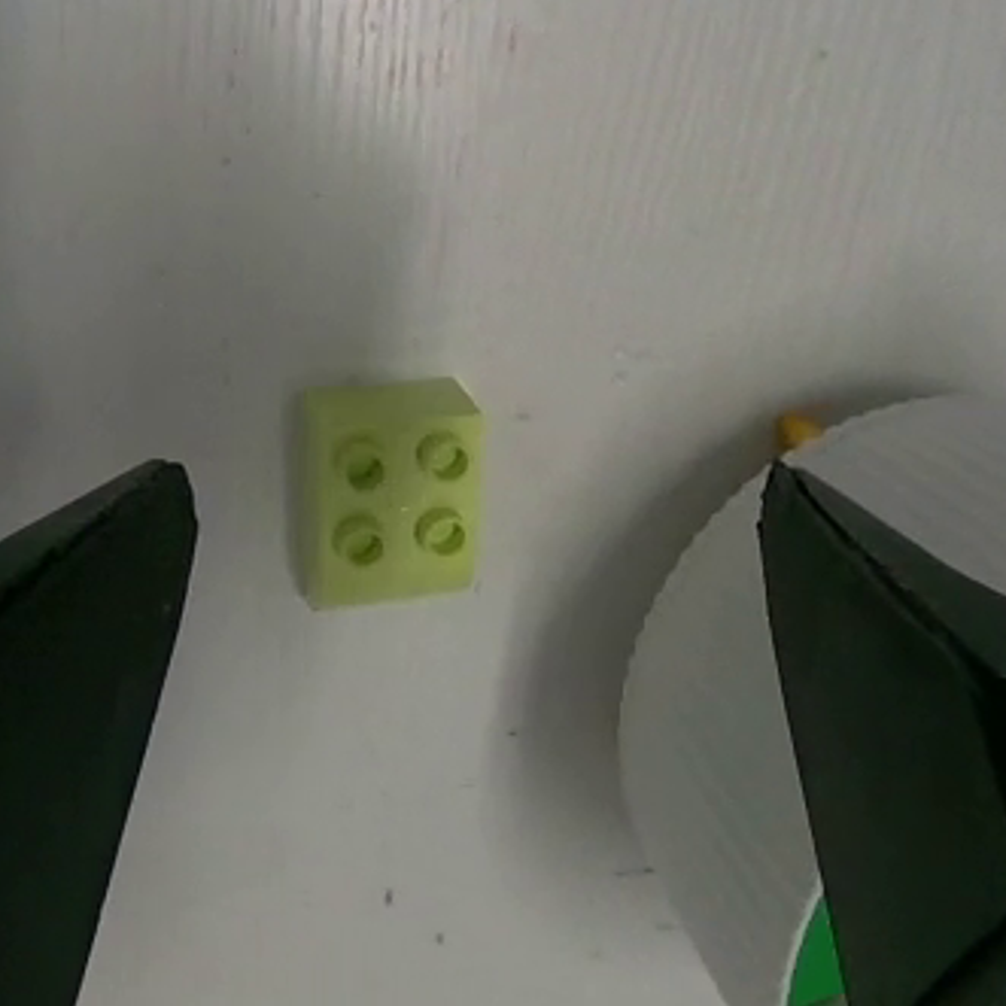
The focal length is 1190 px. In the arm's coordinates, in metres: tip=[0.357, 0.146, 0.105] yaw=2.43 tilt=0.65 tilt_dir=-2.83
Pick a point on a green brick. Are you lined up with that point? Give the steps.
Green brick: at (390, 472)
Going straight down, the gripper lands at: (318, 291)
Offset right in the image ≈ 0.008 m
Offset up in the image ≈ -0.030 m
Image right, in the arm's axes = (cos(yaw), sin(yaw)) = (cos(2.43), sin(2.43)) = (-0.757, 0.653)
Image up, in the arm's axes = (-sin(yaw), cos(yaw)) = (-0.653, -0.757)
Move = offset right × image right + offset up × image up = 0.008 × (-0.757, 0.653) + (-0.030) × (-0.653, -0.757) = (0.014, 0.028) m
Target = tip + move = (0.357, 0.146) + (0.014, 0.028) = (0.371, 0.174) m
Distance to move = √(0.014² + 0.028²) = 0.031 m
Lined up (within 0.02 m)? 0.031 ≥ 0.02, so no
